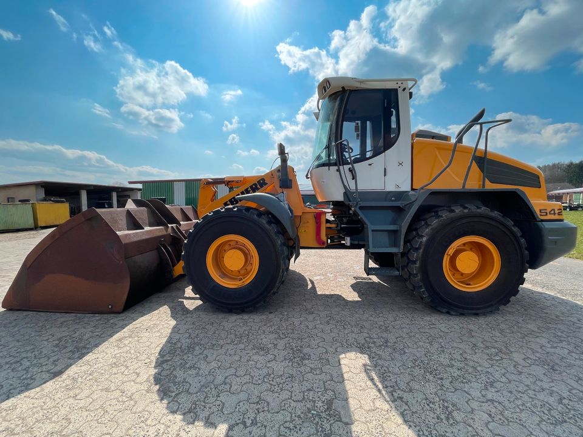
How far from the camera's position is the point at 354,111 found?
10.7 ft

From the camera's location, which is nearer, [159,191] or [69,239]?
[69,239]

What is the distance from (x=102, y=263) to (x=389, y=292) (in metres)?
3.66

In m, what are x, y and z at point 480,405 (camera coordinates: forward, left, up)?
(1.63, -1.21, -1.20)

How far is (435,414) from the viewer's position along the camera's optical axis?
1562mm

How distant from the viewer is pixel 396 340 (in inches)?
93.7

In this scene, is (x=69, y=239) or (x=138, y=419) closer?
(x=138, y=419)

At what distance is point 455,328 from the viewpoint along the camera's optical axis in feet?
8.57

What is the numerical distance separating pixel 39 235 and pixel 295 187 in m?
14.9

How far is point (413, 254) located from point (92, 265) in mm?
3594

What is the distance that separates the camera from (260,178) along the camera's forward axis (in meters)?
3.65

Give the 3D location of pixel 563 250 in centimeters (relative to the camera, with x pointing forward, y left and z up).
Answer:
(293, -315, -37)

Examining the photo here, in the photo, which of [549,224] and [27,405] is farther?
[549,224]

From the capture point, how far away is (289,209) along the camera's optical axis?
3385mm

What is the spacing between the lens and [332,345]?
7.50 feet

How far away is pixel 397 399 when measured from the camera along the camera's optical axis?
5.52ft

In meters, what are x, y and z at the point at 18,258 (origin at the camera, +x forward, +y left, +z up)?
(6.46, 6.94, -1.01)

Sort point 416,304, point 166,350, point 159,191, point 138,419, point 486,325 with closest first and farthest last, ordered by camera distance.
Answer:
point 138,419 → point 166,350 → point 486,325 → point 416,304 → point 159,191

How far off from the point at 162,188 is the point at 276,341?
24.4 meters

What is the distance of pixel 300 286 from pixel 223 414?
2410 millimetres

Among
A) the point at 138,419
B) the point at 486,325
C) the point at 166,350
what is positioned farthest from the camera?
the point at 486,325

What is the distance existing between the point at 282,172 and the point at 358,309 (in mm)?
2043

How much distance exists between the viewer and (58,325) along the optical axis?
104 inches
